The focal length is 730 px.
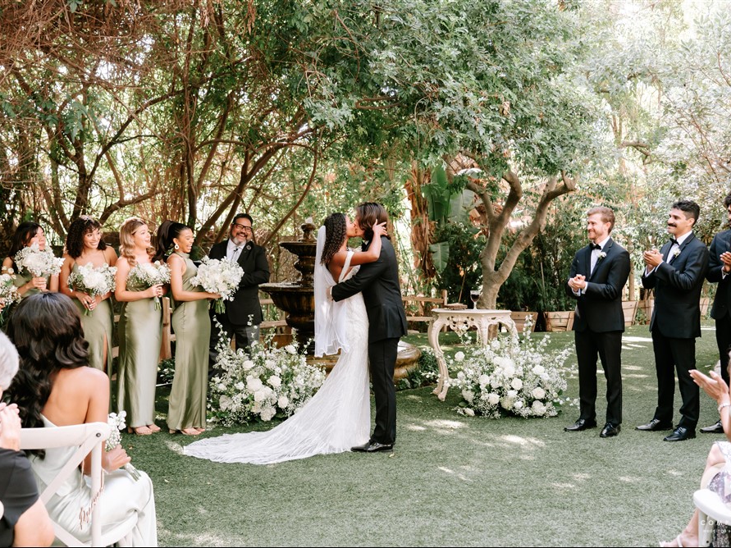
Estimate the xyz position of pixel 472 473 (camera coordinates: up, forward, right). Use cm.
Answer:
(-139, 505, 75)

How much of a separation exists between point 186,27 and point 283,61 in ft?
7.57

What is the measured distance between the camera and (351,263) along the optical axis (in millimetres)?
5899

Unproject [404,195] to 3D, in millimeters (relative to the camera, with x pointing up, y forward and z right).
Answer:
(1361, 12625, 670)

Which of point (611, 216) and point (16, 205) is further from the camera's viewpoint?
point (16, 205)

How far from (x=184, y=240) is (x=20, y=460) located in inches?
166

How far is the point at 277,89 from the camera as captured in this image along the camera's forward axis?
888cm

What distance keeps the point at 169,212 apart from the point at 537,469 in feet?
21.3

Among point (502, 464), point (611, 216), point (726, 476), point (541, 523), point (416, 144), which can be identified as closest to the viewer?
point (726, 476)

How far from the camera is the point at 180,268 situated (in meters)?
6.51

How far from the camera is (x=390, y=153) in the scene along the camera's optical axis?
9969 millimetres

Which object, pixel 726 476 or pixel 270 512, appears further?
pixel 270 512

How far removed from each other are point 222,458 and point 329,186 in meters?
6.42

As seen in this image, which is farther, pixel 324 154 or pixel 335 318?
pixel 324 154

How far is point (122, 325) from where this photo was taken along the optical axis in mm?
6450

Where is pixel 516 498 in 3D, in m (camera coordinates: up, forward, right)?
(-1.39, 4.50, 0.94)

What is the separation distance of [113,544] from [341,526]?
1270mm

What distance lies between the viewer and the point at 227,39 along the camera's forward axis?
8.47 m

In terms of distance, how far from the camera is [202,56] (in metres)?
8.79

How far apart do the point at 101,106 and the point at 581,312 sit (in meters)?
4.54

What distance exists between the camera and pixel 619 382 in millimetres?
6194

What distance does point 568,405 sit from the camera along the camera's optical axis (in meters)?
7.34

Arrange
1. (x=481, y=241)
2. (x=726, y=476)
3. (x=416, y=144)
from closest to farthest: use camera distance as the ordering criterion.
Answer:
(x=726, y=476) < (x=416, y=144) < (x=481, y=241)
